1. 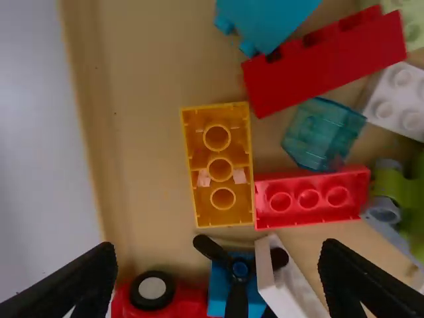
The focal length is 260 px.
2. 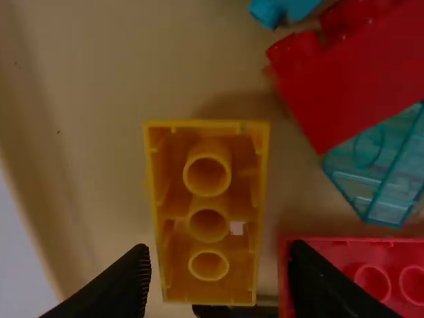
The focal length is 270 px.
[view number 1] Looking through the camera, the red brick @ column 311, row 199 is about 153 mm away.
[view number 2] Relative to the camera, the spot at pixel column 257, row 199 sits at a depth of 75 mm.
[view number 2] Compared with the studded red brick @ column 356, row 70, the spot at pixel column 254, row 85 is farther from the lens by 27 mm.
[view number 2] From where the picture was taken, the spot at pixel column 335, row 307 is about 59 mm away.
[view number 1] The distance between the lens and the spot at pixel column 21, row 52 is 137 mm.
